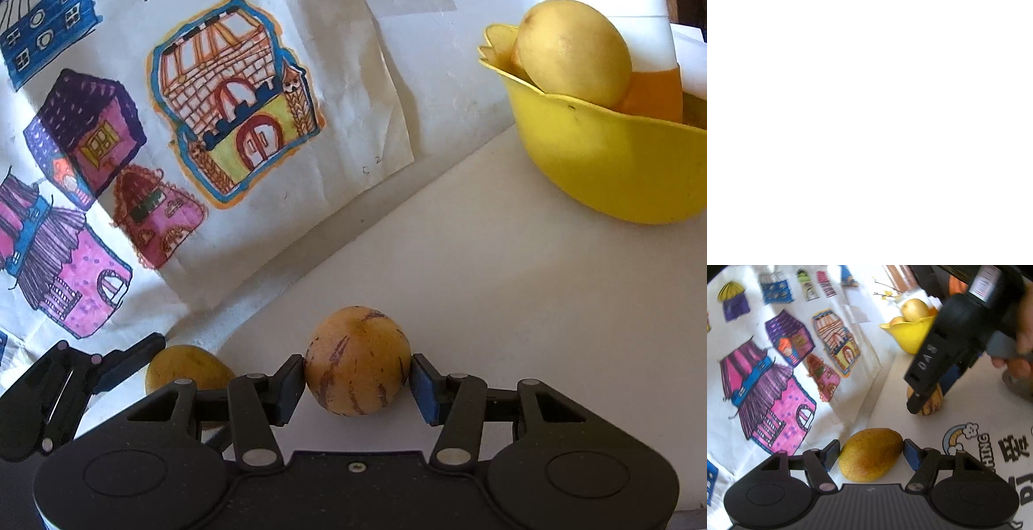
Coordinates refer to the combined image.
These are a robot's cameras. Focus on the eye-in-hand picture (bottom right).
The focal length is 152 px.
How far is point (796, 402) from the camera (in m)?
0.137
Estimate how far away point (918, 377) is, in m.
0.110
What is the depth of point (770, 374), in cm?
11.5
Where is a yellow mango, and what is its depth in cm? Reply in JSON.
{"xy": [870, 454], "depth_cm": 12.1}
